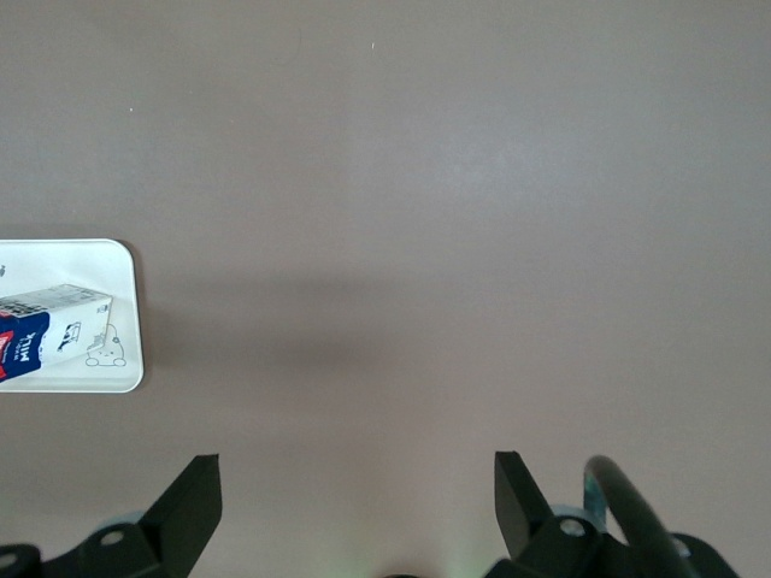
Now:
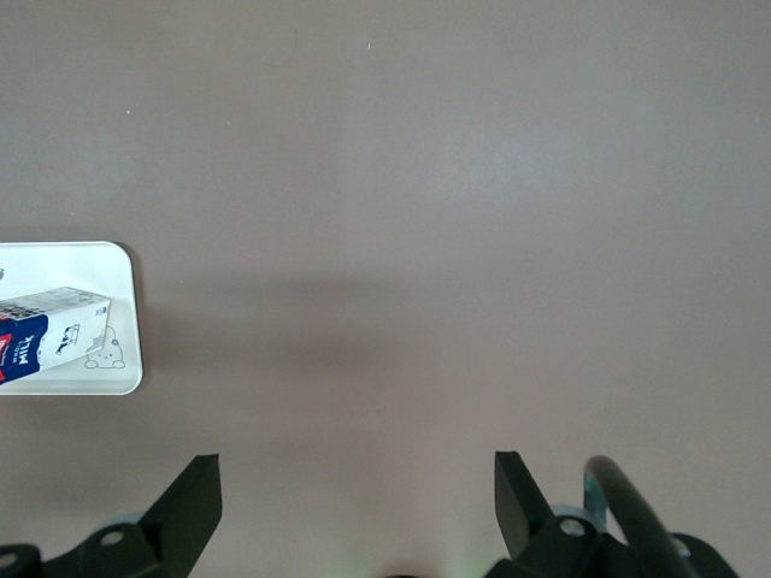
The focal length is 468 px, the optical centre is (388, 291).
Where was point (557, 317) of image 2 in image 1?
[558, 317]
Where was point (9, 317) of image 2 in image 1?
[10, 314]
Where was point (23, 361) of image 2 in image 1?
[24, 359]
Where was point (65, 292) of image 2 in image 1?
[67, 289]
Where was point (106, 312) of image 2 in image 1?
[107, 310]
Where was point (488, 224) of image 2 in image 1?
[491, 224]
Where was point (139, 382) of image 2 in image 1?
[139, 380]
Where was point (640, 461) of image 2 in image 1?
[640, 462]
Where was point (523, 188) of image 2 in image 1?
[526, 188]
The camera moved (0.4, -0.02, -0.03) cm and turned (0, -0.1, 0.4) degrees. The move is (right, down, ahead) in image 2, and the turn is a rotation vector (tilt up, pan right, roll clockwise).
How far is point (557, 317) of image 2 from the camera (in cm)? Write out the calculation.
Match in image 1: (558, 317)
Lens distortion: small
Corrected for the turn = (558, 317) rotated by (0, 0.1, -0.4) degrees = (559, 316)
Parallax in x = 559 - 557 = 2 px, too small to triangulate
Depth by eye: about 62.3 cm
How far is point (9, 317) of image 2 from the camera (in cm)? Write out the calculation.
Match in image 1: (10, 314)
Lens distortion: small
Corrected for the turn = (10, 314) rotated by (0, 0.1, -0.4) degrees = (12, 317)
Parallax in x = 12 - 9 = 3 px, too small to triangulate
Depth by eye: about 50.2 cm
